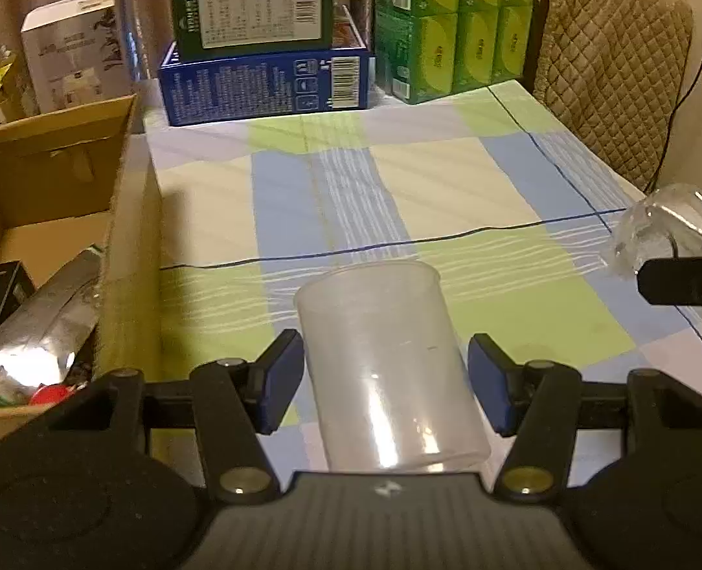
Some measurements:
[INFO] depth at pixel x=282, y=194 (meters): 0.507
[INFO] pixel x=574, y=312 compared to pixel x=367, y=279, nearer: pixel x=367, y=279
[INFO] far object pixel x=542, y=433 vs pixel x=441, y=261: pixel x=441, y=261
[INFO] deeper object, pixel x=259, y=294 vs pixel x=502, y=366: pixel x=259, y=294
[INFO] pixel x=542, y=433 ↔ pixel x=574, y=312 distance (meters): 0.369
